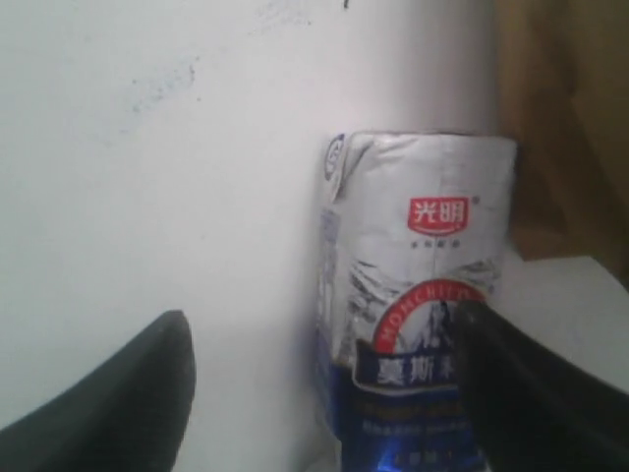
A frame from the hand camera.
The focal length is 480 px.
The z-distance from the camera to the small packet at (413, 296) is 13.3cm.
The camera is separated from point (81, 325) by 15.4cm.
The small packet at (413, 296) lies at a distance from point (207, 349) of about 7.6cm.
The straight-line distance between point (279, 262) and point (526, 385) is 9.7cm.
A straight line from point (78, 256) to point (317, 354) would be 8.3cm long.
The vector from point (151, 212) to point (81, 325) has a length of 4.2cm.
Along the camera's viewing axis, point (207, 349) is 16.8cm out.
